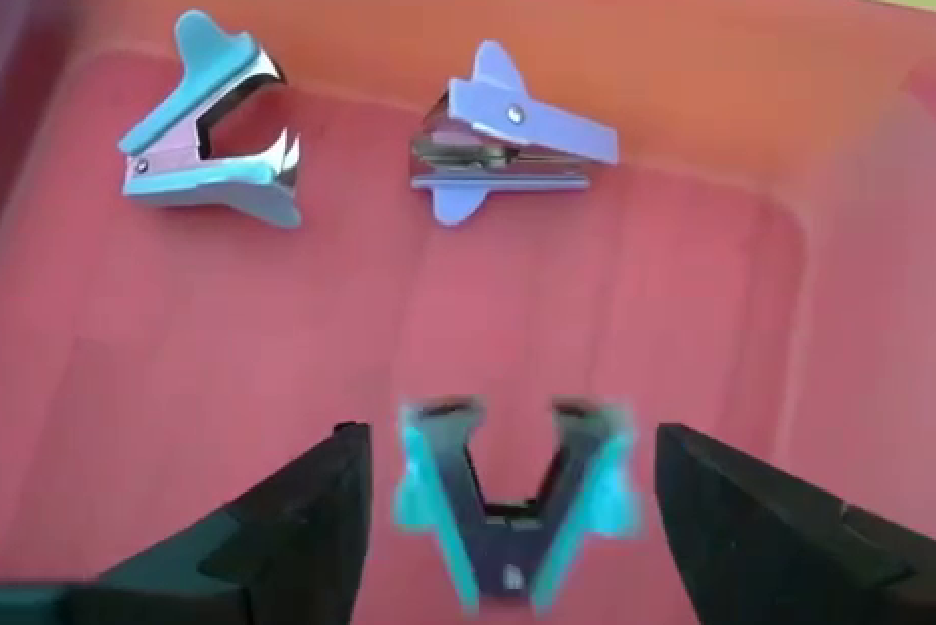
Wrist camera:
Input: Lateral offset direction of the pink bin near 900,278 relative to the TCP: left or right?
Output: right
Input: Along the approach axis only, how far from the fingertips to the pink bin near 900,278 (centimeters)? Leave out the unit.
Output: 4.8
